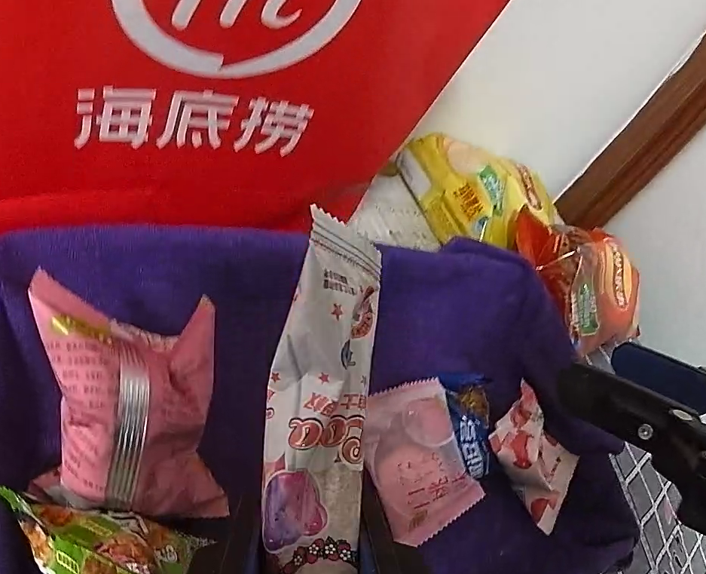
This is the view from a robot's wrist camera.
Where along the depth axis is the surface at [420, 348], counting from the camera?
About 0.265 metres
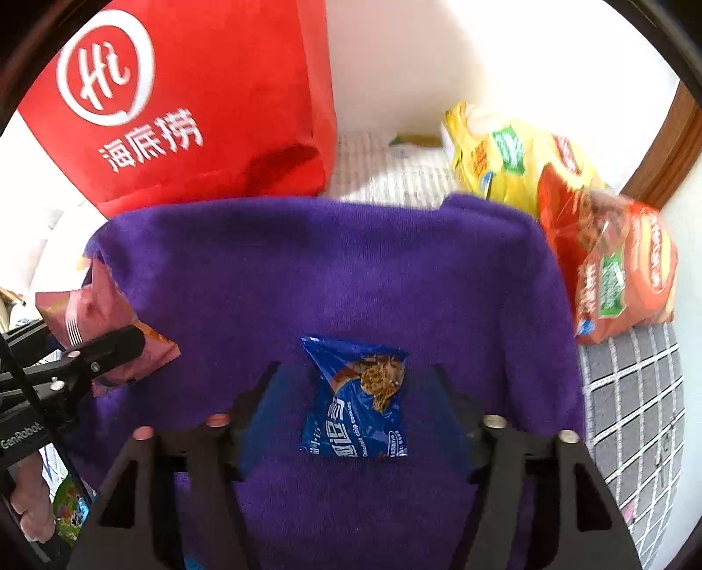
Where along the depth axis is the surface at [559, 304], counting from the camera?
About 0.114 metres
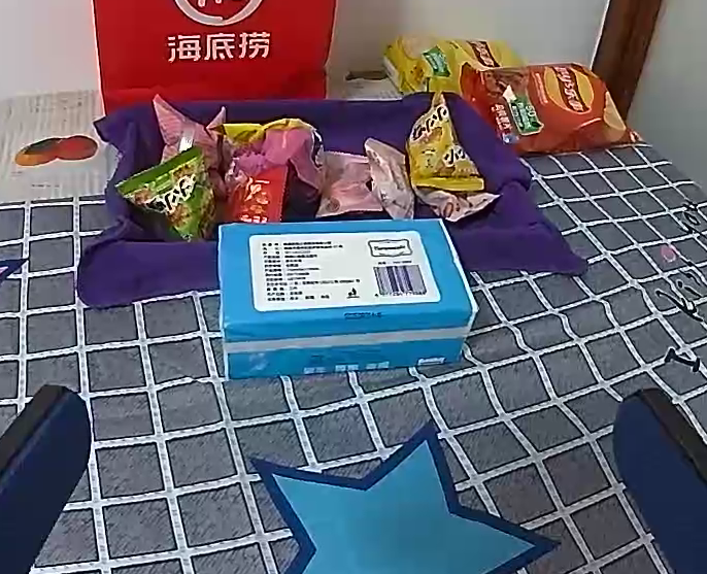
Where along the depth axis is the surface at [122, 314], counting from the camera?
About 0.421 metres
